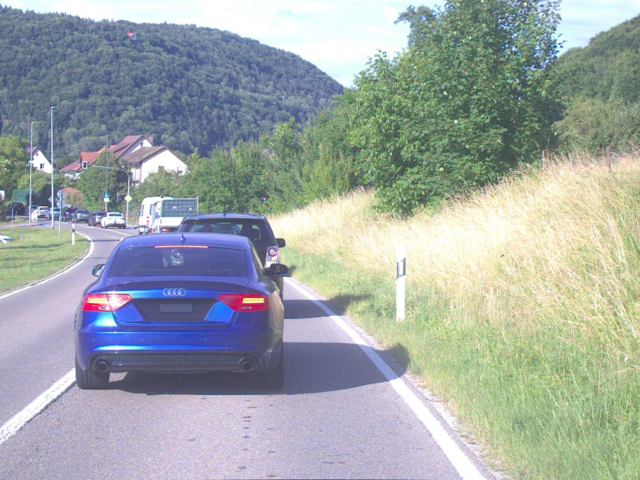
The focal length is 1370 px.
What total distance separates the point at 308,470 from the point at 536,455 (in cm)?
141

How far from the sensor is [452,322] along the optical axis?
57.1ft

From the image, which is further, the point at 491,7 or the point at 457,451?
the point at 491,7

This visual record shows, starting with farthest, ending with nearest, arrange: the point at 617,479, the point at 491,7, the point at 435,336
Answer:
1. the point at 491,7
2. the point at 435,336
3. the point at 617,479

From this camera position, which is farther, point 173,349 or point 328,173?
point 328,173

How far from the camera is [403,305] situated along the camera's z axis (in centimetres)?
2061

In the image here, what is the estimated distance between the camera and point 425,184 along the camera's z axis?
47.8 m

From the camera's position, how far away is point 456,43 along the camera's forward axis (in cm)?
4096

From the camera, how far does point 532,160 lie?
133 feet

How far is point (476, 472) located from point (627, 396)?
195cm

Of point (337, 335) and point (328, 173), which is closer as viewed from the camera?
point (337, 335)

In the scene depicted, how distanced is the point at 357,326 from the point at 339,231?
2736 centimetres

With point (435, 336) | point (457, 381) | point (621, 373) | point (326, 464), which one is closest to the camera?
point (326, 464)

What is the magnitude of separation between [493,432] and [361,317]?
11.7 meters

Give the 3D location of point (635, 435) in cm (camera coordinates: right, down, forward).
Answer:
(200, 123, 870)

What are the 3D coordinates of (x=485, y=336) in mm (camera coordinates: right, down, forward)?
(1800, 1038, 14914)

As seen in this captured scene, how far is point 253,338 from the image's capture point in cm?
1112

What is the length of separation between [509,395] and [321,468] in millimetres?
2856

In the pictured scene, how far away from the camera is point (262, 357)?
1114 cm

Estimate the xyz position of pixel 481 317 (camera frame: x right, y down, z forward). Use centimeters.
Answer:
(189, 90, 1597)

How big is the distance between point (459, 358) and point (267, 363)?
3153 mm

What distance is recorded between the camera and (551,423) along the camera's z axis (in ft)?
30.8

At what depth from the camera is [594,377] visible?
34.2 ft
